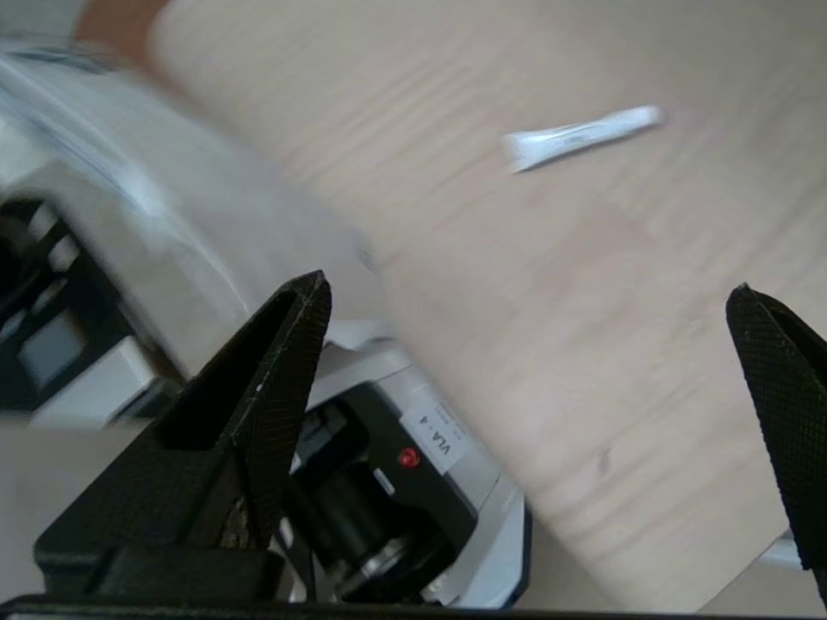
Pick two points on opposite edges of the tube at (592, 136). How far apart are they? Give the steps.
Physical span ≈ 7.8 cm
Endpoints: (509, 154), (660, 122)
Span in pixels = √((660 − 509)² + (154 − 122)²) = 154 px
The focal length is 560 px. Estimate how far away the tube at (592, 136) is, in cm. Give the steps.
Distance = focal length × physical span ÷ span in pixels = 560 × 7.8 ÷ 154 = 28.4 cm
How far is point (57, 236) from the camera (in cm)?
58.1
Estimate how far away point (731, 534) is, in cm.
22.8
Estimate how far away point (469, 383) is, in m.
0.27
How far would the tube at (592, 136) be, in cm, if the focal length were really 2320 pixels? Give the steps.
Distance = focal length × physical span ÷ span in pixels = 2320 × 7.8 ÷ 154 = 117.5 cm
